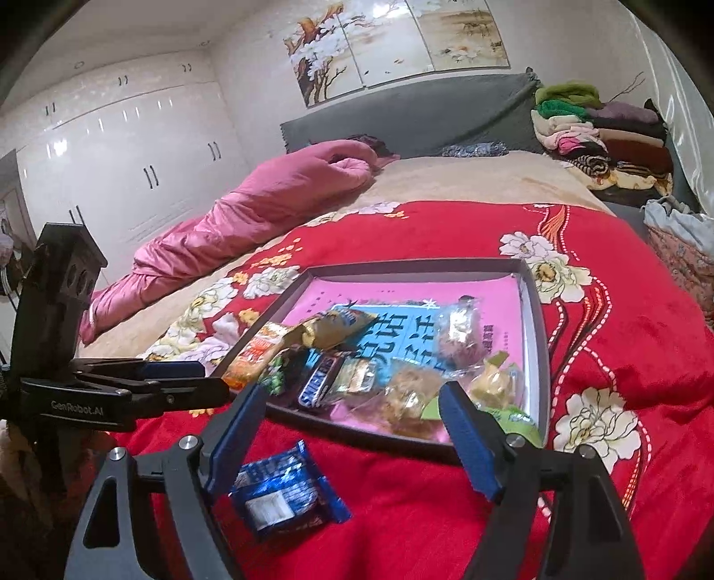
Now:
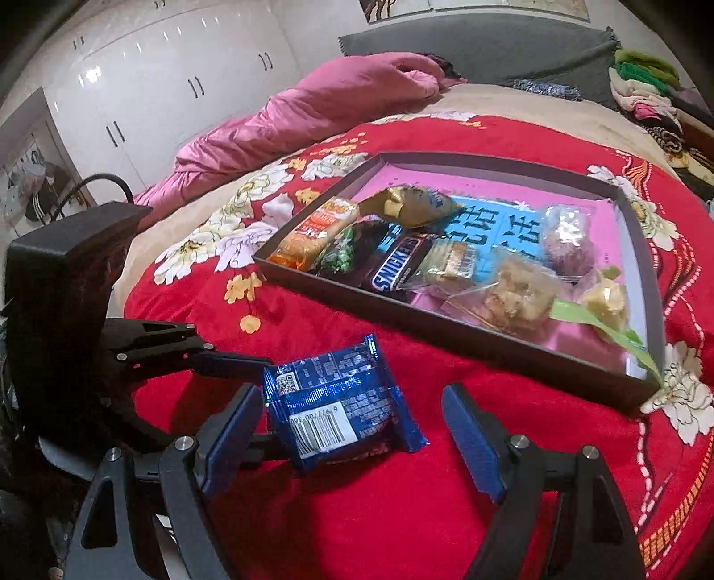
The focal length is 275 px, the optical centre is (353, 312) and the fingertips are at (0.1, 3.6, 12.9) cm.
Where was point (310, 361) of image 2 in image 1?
[257, 463]
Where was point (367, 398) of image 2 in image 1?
[299, 487]
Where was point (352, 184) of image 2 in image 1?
[284, 304]
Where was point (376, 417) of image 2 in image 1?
[306, 500]
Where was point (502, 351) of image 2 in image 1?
[397, 445]
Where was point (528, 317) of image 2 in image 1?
[414, 416]
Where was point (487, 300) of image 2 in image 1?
[382, 407]
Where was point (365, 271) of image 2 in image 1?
[294, 390]
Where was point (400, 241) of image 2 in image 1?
[320, 362]
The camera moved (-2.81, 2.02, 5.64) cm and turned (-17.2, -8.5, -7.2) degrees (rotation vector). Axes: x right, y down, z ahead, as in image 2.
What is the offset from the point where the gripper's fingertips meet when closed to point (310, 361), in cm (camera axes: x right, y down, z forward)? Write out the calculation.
Match in image 1: (257, 463)
Lens distortion: too large to triangulate
Depth by eye ≈ 13.8 cm
Right of the camera = (x - centre x) · depth / focal length = (310 - 353) · 13.8 / 275 = -2.2 cm
Down from the camera = (y - centre y) · depth / focal length = (361 - 312) · 13.8 / 275 = 2.5 cm
Offset = (right, down, depth) - fingertips = (-2.2, 2.5, 13.8) - (0.1, 3.6, 12.9) = (-2.3, -1.1, 0.9) cm
Would the fingertips close on that exact spot? maybe
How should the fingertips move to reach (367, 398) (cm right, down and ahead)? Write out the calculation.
Match in image 1: (299, 487)
Lens distortion: too large to triangulate
Depth by eye ≈ 13.0 cm
Right of the camera = (x - centre x) · depth / focal length = (367 - 353) · 13.0 / 275 = 0.7 cm
Down from the camera = (y - centre y) · depth / focal length = (398 - 312) · 13.0 / 275 = 4.1 cm
Offset = (right, down, depth) - fingertips = (0.7, 4.1, 13.0) - (0.1, 3.6, 12.9) = (0.6, 0.5, 0.1) cm
Would the fingertips close on that exact spot? yes
